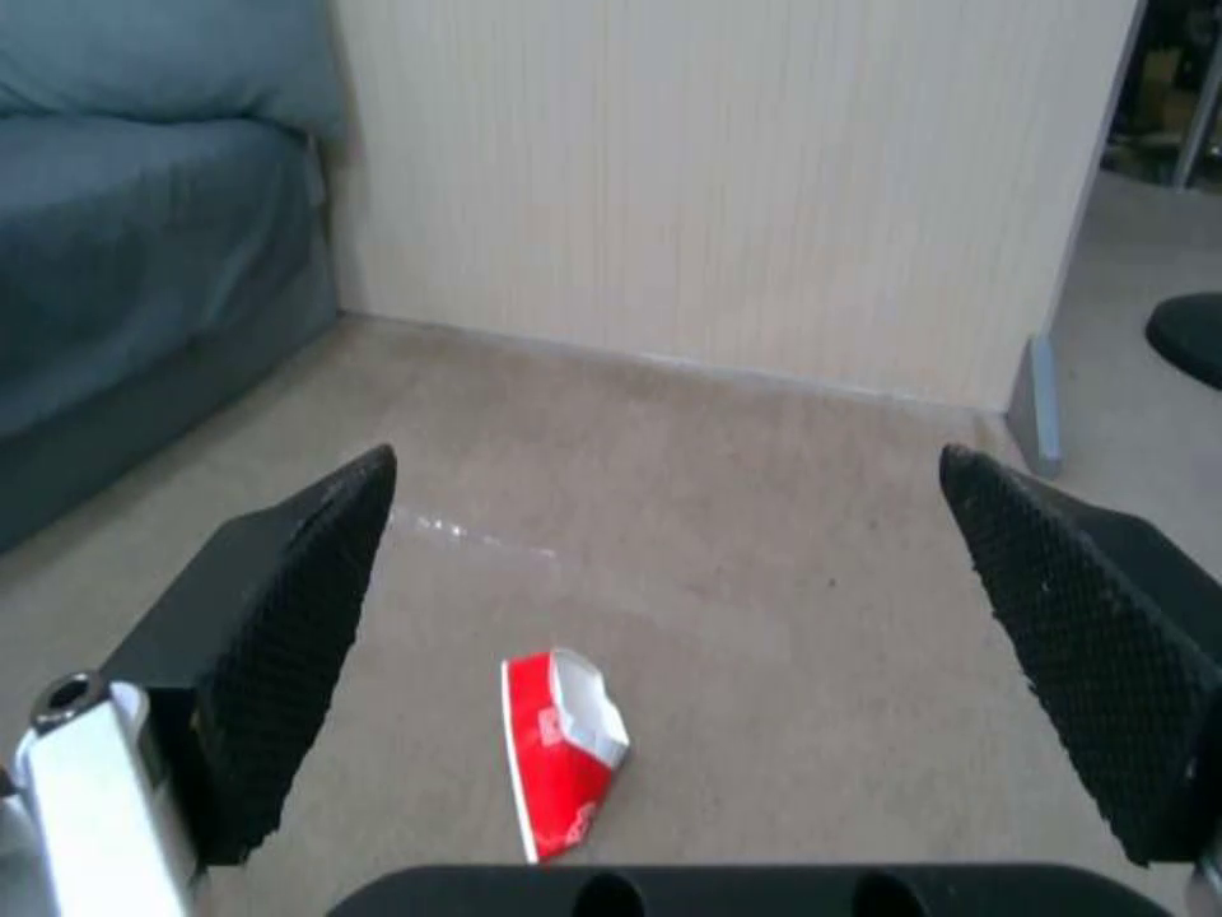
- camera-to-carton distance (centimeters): 54
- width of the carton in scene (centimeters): 11
